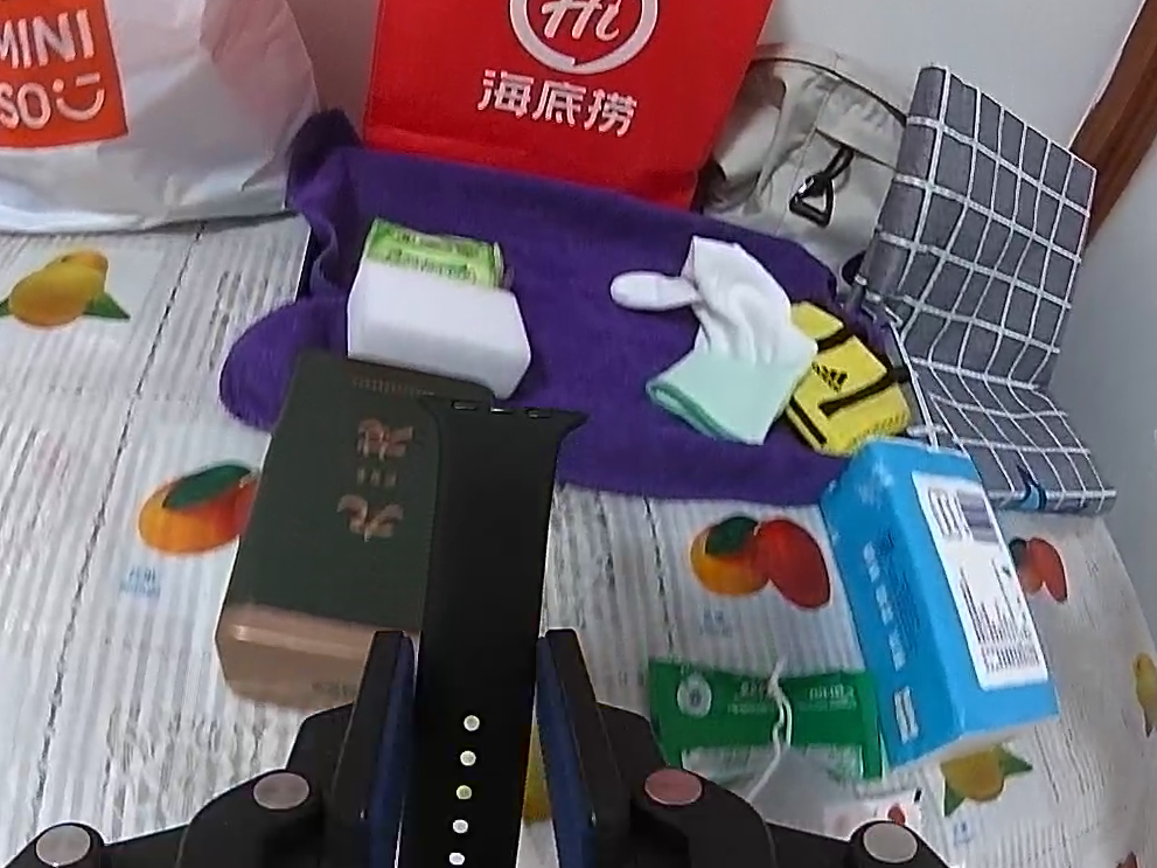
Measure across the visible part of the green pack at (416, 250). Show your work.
Actual size ~ 7.5 cm
Edges: (365, 239), (503, 269)
Apparent size = sqrt((503 - 365)**2 + (269 - 239)**2) = 141 px
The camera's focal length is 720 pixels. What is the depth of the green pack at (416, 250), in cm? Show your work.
Depth = focal length * actual size / apparent size = 720 * 7.5 / 141 = 38.3 cm
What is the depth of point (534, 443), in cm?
13.5
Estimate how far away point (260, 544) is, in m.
0.216
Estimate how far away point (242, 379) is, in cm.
29.9
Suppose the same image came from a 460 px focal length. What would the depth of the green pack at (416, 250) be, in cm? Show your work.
Depth = focal length * actual size / apparent size = 460 * 7.5 / 141 = 24.5 cm
